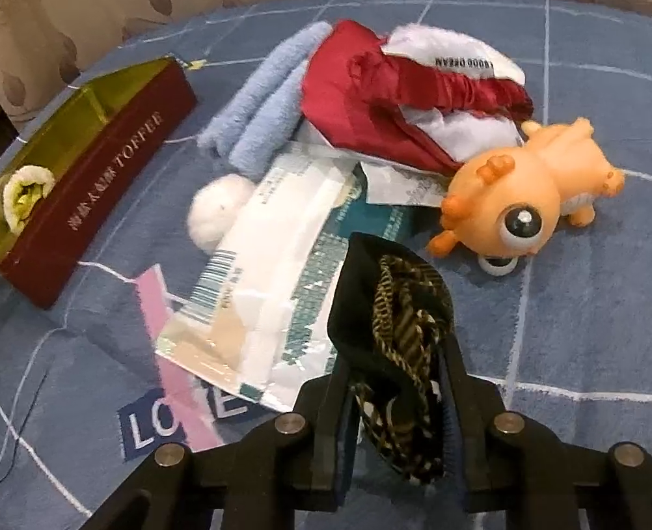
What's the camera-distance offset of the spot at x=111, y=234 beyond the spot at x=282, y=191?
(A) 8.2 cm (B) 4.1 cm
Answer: A
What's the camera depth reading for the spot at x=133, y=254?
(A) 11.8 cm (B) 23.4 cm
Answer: B
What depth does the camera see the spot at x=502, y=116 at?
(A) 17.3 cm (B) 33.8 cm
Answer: A
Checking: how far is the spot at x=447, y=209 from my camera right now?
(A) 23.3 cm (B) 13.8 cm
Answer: B
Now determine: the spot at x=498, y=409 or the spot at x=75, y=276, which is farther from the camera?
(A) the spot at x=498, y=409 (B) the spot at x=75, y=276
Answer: B
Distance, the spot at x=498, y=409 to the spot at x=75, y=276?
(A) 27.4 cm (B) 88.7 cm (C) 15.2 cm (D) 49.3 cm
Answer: A
